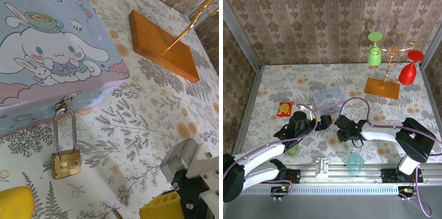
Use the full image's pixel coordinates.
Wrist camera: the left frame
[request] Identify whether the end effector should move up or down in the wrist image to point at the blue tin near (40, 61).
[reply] up
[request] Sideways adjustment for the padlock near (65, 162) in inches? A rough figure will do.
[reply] left: 3
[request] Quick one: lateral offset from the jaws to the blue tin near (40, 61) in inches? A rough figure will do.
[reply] left: 3
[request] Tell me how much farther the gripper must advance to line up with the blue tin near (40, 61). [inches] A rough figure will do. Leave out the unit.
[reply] 4
